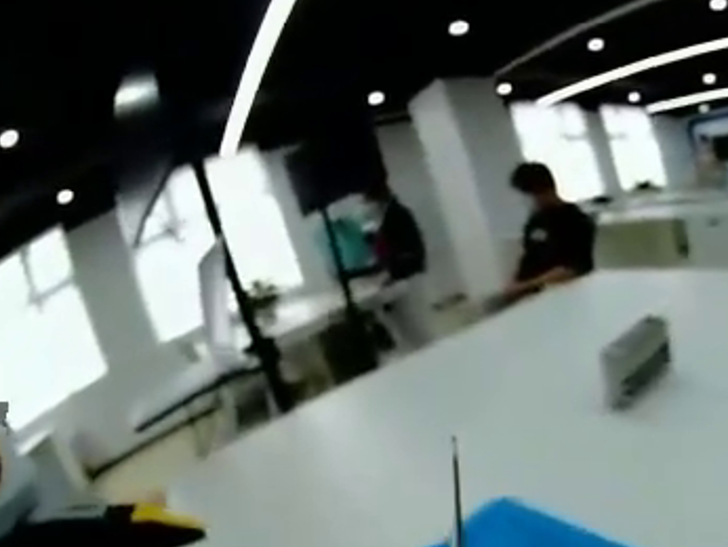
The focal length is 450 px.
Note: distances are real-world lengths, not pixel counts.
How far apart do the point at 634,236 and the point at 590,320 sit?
9.113 feet

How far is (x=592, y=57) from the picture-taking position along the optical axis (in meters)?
3.97

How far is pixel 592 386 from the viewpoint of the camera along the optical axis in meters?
0.48

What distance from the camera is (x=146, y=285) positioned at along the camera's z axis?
389.2cm

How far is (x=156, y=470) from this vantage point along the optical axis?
9.954 feet

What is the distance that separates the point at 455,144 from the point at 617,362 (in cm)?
373.2

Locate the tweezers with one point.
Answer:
[457,520]

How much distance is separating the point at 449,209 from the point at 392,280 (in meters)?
1.97

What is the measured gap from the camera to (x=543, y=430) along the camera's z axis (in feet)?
1.38

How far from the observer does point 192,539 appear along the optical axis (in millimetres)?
210

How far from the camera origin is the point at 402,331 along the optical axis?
246.7 centimetres

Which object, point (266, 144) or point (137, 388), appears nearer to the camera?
point (137, 388)

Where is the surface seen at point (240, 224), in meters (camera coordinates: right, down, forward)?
(-1.196, -0.517, 4.224)

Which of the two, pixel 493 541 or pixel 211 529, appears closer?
pixel 493 541

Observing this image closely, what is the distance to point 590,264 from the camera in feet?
6.52

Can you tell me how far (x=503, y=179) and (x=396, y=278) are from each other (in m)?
2.04

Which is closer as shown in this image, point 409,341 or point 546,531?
point 546,531

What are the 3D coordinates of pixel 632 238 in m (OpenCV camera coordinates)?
(1.992, -0.364, 2.966)
